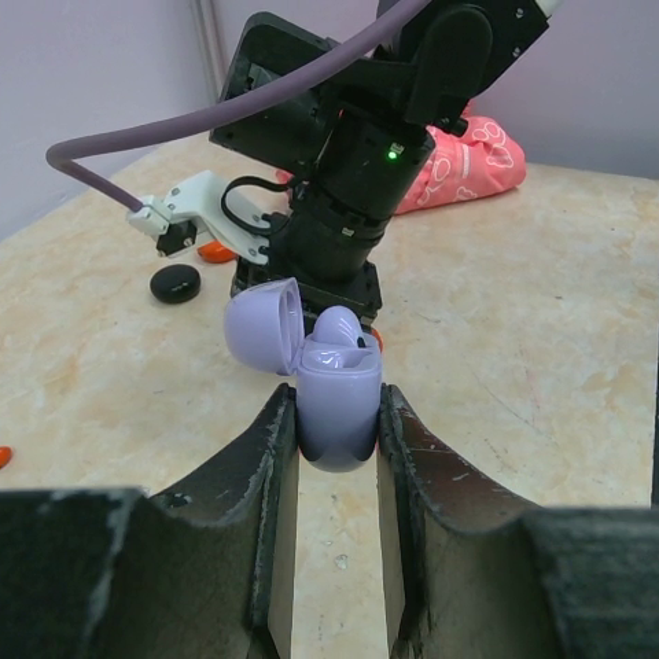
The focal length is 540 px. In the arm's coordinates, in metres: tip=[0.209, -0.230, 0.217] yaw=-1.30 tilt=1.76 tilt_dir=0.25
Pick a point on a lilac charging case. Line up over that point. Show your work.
Lilac charging case: at (335, 363)
Going straight down, the gripper lands at: (341, 399)
Offset right in the picture ≈ 0.001 m
Offset up in the picture ≈ -0.011 m (measured in the arm's xy plane; from this camera angle, the point appears above the landing spot)
Picture right, in the arm's axes = (cos(yaw), sin(yaw)) = (cos(-1.30), sin(-1.30)) = (0.267, -0.964)
Picture up, in the arm's axes = (-sin(yaw), cos(yaw)) = (0.964, 0.267)
Move = offset right × picture right + offset up × picture up = 0.001 × (0.267, -0.964) + (-0.011) × (0.964, 0.267) = (-0.010, -0.004) m
Target = tip + move = (0.209, -0.230) + (-0.010, -0.004) = (0.199, -0.234) m
Length of the move = √((-0.010)² + (-0.004)²) = 0.011 m
Lined up already (within 0.02 m)? 0.011 < 0.02, so yes
